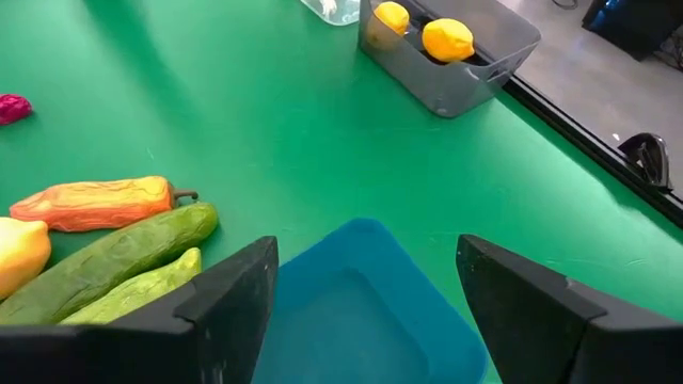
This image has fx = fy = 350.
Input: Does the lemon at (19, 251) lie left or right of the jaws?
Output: Left
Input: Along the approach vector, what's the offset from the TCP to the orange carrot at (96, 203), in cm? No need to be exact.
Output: About 16 cm
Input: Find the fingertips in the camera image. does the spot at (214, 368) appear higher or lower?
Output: Lower
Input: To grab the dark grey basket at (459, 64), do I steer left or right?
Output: Right
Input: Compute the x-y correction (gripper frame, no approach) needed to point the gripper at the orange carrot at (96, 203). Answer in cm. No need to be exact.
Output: 21 cm to the left; 5 cm down
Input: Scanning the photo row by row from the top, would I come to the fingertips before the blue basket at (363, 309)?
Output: Yes
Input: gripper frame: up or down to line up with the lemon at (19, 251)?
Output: Down
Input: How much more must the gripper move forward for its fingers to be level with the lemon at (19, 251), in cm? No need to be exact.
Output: About 11 cm
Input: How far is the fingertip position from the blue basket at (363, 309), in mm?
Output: About 194 mm
